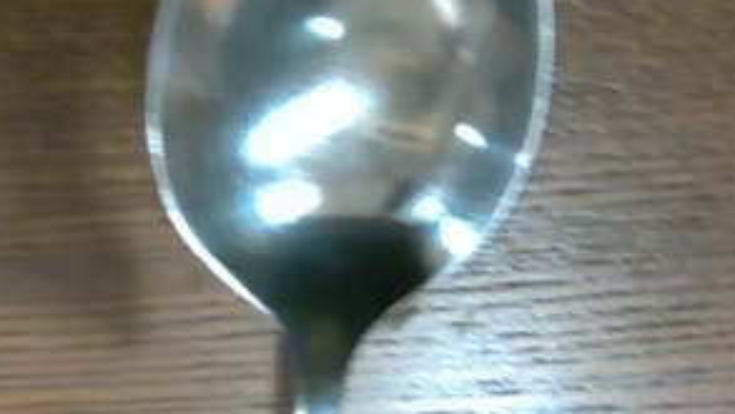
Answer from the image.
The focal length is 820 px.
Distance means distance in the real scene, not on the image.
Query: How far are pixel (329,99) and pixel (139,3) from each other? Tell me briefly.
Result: As the crow flies, pixel (329,99) to pixel (139,3) is 0.9 inches.
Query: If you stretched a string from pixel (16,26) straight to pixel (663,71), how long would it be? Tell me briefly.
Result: Going straight from pixel (16,26) to pixel (663,71) covers 2.9 inches.
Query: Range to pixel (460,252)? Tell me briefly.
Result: Pixel (460,252) has a depth from the camera of 4.0 inches.
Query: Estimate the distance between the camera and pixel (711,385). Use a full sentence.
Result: The distance from the camera to pixel (711,385) comes out to 4.8 inches.
